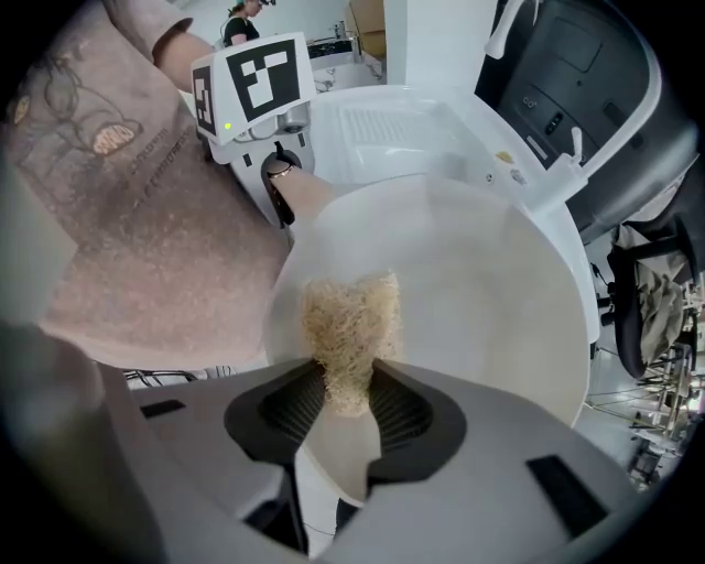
Question: What's the camera's distance to the point at 351,316? Use inches. No need to be exact. Say it as you would aloud.
Answer: Three inches.

Question: Distance from camera: which is greater, the point at 479,311 or the point at 373,391?
Answer: The point at 479,311.

Question: Checking: how far is the straw-coloured fibre scrubber at 350,325 from my camera right now? Use inches. No need to be exact. Say it as you would aloud.
Answer: Three inches.

Question: Would you say the point at 249,216 sits under 10 inches away from the camera?
Answer: Yes.

Question: Give me the depth of the point at 441,279. Use inches. No need to be exact. Say it as you would aloud.
Answer: Eight inches.

Question: From where the camera is, is the point at 462,345 the more distant one compared to the point at 349,377?
Answer: Yes.

Question: Straight-line distance, the straw-coloured fibre scrubber at 350,325 to the point at 462,345? Use inches. No need to be exact. Say it as you would aloud.
Answer: Seven inches.

